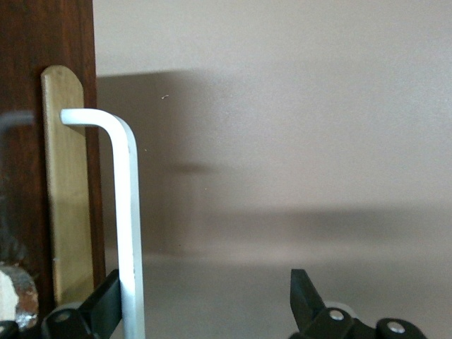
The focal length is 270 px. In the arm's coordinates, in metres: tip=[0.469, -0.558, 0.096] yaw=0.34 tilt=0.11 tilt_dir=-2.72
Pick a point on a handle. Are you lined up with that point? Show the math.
Handle: pixel (131, 212)
Where the gripper would land: (229, 225)
Offset right in the image ≈ -0.030 m
Offset up in the image ≈ 0.048 m
Image right, in the arm's axes = (cos(yaw), sin(yaw)) = (cos(0.34), sin(0.34)) = (0.943, 0.333)
Image up, in the arm's axes = (-sin(yaw), cos(yaw)) = (-0.333, 0.943)
Move = offset right × image right + offset up × image up = -0.030 × (0.943, 0.333) + 0.048 × (-0.333, 0.943) = (-0.044, 0.035) m
Goal = tip + move = (0.469, -0.558) + (-0.044, 0.035) = (0.425, -0.523) m
Distance to move = √((-0.044)² + 0.035²) = 0.056 m
Lined up (within 0.02 m)? 0.056 ≥ 0.02, so no
